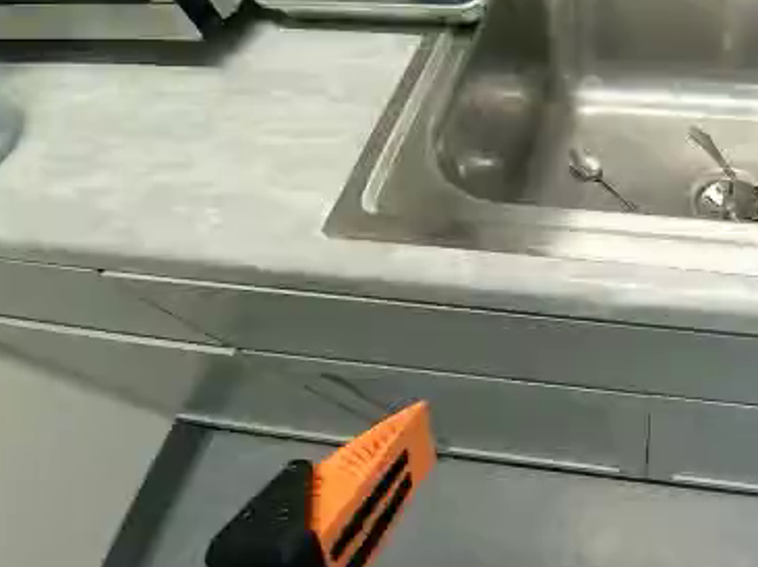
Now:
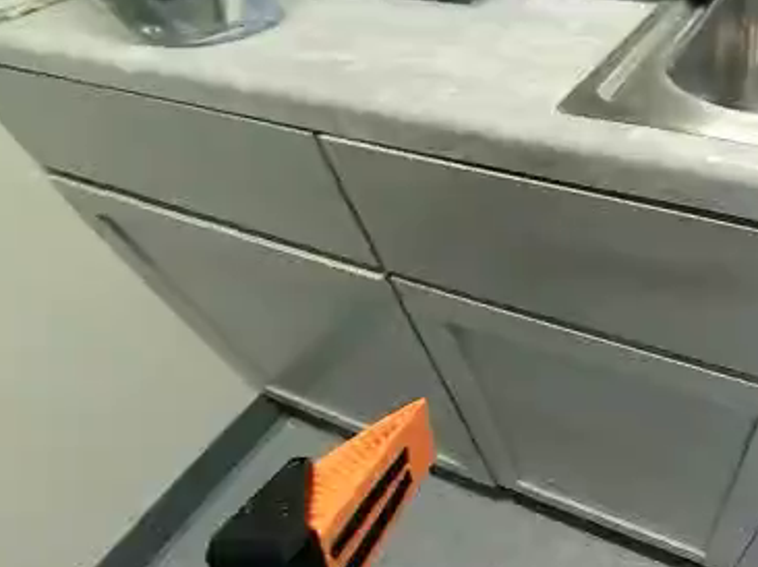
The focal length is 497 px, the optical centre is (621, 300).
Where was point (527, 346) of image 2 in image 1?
[393, 383]
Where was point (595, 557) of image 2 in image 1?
[535, 487]
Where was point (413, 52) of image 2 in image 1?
[170, 163]
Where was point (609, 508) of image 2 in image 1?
[532, 454]
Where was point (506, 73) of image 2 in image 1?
[270, 181]
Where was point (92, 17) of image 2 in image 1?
out of view
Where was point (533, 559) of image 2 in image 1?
[482, 502]
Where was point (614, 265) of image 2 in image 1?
[428, 341]
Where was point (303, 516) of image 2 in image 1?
on the gripper
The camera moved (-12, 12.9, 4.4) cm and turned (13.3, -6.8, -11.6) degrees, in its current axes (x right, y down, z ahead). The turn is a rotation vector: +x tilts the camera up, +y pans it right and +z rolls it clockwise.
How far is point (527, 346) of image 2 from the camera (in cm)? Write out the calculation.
Same point in image 1: (393, 383)
Lens distortion: small
With the camera's turn undone = (393, 383) rotated by (-13.3, 6.8, 11.6) degrees = (427, 457)
Parallax in y = 457 - 346 = 111 px
Pixels from centre = 457 - 300 = 157 px
Depth = (focal length * move down - pixels from centre * move ahead) / parallax = (497 * 12.9 - 157 * 4.4) / 111 = (6411.3 - 690.8) / 111 = 5720.5 / 111 = 51.5 cm
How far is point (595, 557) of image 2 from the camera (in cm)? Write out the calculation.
Same point in image 1: (535, 487)
Lens distortion: small
With the camera's turn undone = (535, 487) rotated by (-13.3, 6.8, 11.6) degrees = (536, 610)
Parallax in x = 536 - 595 = -59 px
Pixels from centre = 536 - 621 = -85 px
Depth = (focal length * move right - pixels from centre * move ahead) / parallax = (497 * (-12) - (-85) * 4.4) / (-59) = (-5964 - (-374)) / (-59) = -5590 / (-59) = 94.7 cm
